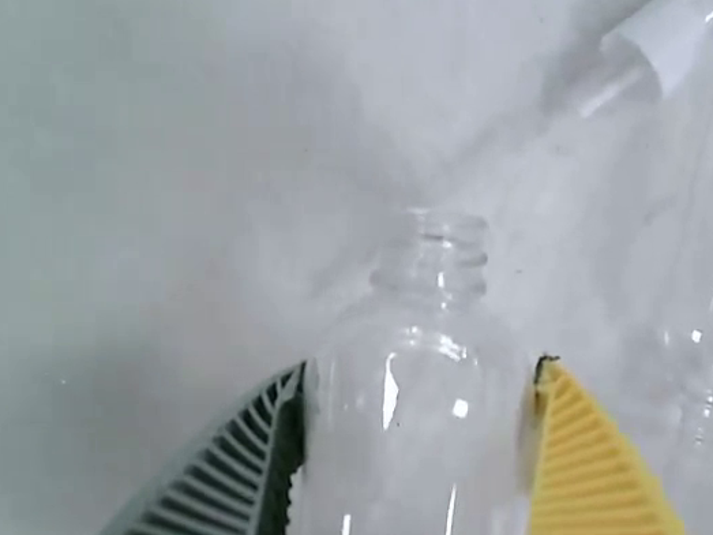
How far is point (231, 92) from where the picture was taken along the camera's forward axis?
19.2 centimetres

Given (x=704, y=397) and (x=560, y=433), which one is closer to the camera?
(x=560, y=433)

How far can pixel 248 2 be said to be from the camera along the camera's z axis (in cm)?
19.0

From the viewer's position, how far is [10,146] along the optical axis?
19.9cm

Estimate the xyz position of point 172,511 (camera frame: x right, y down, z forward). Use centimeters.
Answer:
(-2.6, 3.5, 8.9)

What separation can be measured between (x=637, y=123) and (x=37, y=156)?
18.3 cm

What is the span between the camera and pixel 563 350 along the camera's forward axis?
0.605 feet

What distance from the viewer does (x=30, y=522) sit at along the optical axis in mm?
204

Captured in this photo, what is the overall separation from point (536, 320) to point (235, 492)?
0.118 m

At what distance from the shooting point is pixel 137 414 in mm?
199

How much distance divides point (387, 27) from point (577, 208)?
78mm

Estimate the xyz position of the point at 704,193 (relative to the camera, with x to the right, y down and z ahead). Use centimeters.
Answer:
(10.2, -2.2, 17.8)

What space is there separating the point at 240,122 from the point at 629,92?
0.116 m

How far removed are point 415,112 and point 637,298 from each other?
87mm

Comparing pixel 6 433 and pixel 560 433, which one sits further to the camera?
pixel 6 433

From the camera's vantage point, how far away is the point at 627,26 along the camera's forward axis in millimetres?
176

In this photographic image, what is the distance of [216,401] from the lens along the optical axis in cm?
19.6

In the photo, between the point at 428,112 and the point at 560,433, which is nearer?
the point at 560,433

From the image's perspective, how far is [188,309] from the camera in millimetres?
196

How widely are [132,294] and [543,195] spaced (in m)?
0.131

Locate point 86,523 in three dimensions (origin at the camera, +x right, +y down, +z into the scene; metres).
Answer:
(-0.087, 0.083, 0.202)
